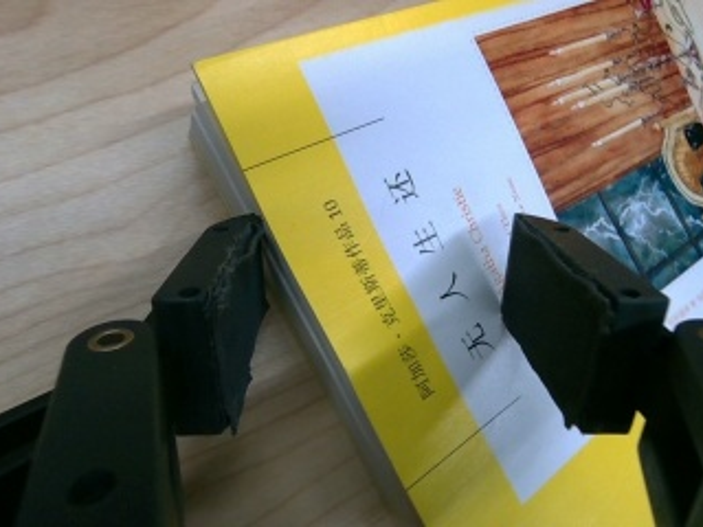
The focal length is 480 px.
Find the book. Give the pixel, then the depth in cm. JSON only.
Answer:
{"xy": [592, 121], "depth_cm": 12.4}

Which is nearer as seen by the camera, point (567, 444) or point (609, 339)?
point (609, 339)

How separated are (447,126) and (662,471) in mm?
74

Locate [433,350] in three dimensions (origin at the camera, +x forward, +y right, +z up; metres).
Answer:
(0.095, 0.016, -0.017)

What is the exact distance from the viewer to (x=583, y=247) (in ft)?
0.275

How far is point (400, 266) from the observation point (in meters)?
0.095

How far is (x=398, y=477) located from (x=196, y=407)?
1.57 inches

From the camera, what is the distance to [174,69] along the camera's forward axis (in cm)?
12.0

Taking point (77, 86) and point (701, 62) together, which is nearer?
point (77, 86)

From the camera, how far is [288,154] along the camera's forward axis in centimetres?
9.1

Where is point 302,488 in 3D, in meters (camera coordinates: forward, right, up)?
(0.102, -0.011, -0.048)

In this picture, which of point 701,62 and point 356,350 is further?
point 701,62

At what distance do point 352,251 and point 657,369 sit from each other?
54 mm

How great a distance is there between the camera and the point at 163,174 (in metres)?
0.112

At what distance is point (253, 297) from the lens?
0.287 ft

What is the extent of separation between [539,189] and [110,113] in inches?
4.03

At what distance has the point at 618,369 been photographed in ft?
0.236

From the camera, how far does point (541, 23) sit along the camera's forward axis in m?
0.123
